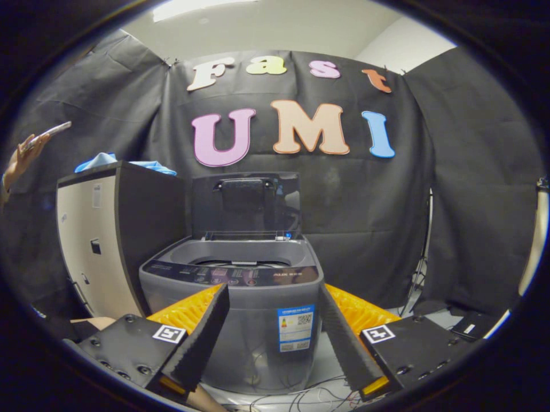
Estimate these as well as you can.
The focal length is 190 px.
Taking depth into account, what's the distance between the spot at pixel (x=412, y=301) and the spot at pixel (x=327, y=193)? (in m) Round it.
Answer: About 1.12 m
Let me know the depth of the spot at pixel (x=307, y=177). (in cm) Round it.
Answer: About 72 cm
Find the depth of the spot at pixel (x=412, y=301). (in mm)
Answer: About 877 mm
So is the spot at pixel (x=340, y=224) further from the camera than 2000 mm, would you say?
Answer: No
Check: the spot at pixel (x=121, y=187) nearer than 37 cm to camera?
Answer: Yes
